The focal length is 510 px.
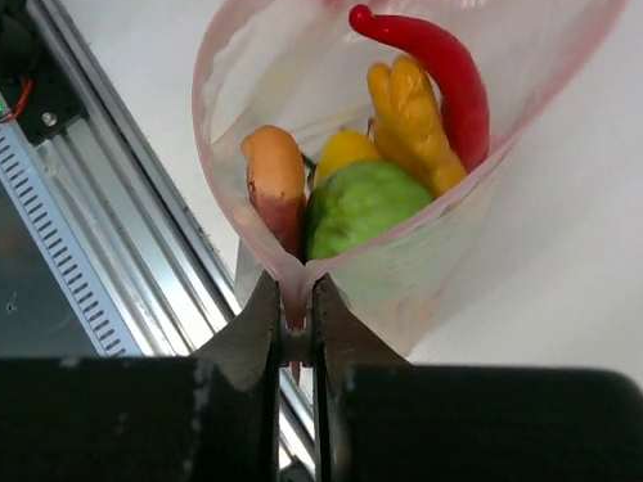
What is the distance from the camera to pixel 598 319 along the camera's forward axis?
1.527ft

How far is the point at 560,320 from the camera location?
0.47 meters

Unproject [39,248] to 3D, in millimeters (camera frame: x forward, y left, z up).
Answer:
(511, 295, -8)

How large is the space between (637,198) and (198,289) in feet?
1.37

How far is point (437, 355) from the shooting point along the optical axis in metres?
0.48

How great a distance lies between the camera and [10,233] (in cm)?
51.4

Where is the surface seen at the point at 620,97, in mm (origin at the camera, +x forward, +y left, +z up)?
(465, -275, 133)

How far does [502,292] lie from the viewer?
1.549 ft

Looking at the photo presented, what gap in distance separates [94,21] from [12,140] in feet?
0.51

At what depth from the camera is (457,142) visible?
27.3 centimetres

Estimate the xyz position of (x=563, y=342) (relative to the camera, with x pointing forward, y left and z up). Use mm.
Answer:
(467, -220, -92)

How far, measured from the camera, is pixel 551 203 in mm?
469

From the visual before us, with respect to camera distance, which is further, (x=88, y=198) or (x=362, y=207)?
(x=88, y=198)

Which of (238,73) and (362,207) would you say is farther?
(238,73)

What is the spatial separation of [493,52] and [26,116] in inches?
18.41

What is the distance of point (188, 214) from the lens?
499mm

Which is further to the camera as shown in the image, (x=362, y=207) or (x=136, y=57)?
(x=136, y=57)

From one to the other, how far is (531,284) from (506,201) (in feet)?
0.26

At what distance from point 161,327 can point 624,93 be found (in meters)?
0.49

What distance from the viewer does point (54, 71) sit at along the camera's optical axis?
1.620ft

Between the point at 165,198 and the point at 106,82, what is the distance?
0.14 m
